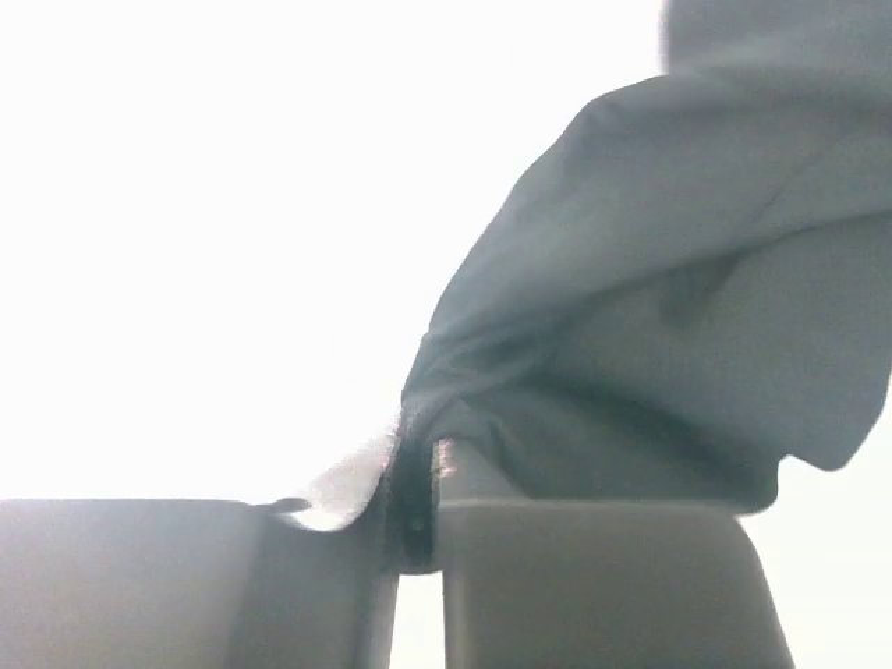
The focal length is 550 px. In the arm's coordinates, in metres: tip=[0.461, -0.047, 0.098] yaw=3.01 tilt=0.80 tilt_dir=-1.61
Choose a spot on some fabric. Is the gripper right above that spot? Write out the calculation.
Fabric: pixel (664, 324)
Spot straight below the gripper: (451, 363)
Error right in the image ≈ 0.074 m
Error up in the image ≈ 0.020 m
Image right, in the arm's axes = (cos(yaw), sin(yaw)) = (cos(3.01), sin(3.01)) = (-0.991, 0.131)
Image up, in the arm's axes = (-sin(yaw), cos(yaw)) = (-0.131, -0.991)
Move = error right · image right + error up · image up = 0.074 · (-0.991, 0.131) + 0.020 · (-0.131, -0.991) = (-0.076, -0.010) m
Target = tip + move = (0.461, -0.047) + (-0.076, -0.010) = (0.385, -0.057) m
Length of the move = √((-0.076)² + (-0.010)²) = 0.077 m
Lined up (within 0.02 m)? 0.077 ≥ 0.02, so no
